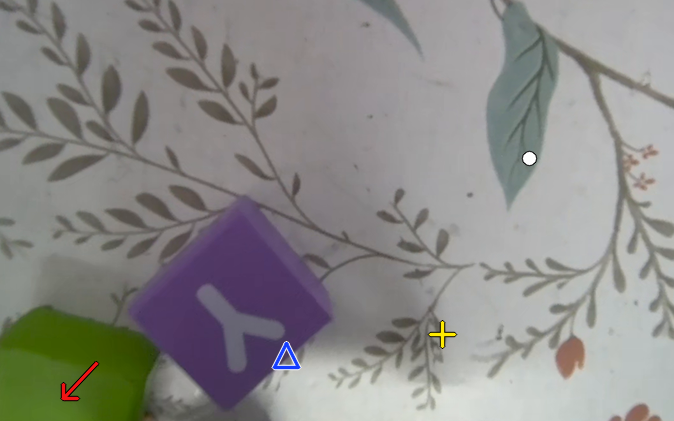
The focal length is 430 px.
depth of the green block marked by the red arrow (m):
0.09
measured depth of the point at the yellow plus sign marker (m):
0.11
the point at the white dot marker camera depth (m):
0.10
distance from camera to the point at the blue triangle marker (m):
0.09
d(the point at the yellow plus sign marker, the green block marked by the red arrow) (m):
0.09
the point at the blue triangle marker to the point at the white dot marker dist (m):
0.07
